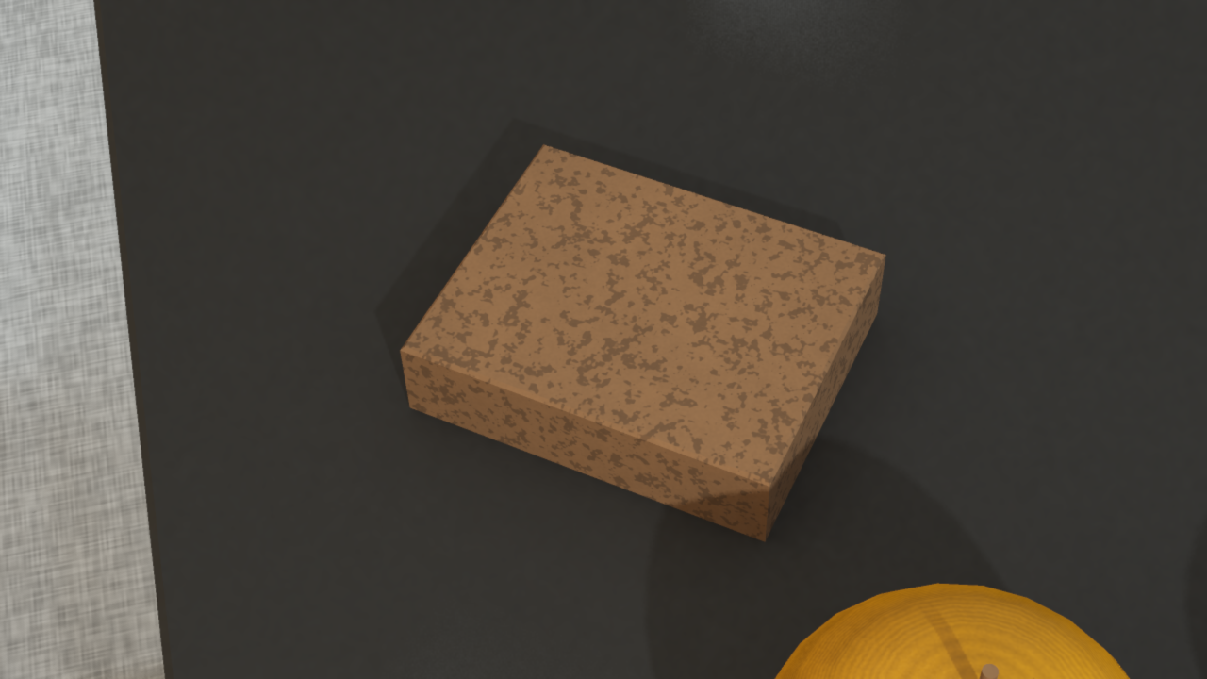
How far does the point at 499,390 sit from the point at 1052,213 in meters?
0.147

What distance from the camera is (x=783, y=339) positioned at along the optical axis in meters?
0.381

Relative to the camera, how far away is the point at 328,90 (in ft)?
1.528

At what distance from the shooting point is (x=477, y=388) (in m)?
0.380

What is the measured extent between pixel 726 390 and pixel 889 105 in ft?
0.394

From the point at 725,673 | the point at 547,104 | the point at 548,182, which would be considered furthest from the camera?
the point at 547,104

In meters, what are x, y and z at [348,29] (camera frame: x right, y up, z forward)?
(-0.068, 0.083, 0.481)

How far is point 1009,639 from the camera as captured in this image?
0.940 ft

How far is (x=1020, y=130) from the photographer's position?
0.451m

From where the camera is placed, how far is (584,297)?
1.279 ft

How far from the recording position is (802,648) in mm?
304

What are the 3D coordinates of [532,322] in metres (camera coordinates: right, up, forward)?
(-0.015, 0.004, 0.386)

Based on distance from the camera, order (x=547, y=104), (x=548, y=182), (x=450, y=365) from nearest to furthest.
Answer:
1. (x=450, y=365)
2. (x=548, y=182)
3. (x=547, y=104)

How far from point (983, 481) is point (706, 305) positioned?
0.230 ft

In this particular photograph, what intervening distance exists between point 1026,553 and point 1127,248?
0.092m

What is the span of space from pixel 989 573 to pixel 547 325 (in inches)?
4.17

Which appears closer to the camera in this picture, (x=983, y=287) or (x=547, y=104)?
(x=983, y=287)

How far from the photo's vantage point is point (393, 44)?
1.563 ft

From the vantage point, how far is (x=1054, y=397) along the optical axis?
1.304 ft

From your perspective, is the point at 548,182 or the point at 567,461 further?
the point at 548,182

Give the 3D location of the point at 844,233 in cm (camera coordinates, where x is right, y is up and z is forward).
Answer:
(5.8, 2.5, 43.0)

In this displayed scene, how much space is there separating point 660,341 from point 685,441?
0.088ft

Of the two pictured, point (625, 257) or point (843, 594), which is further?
point (625, 257)
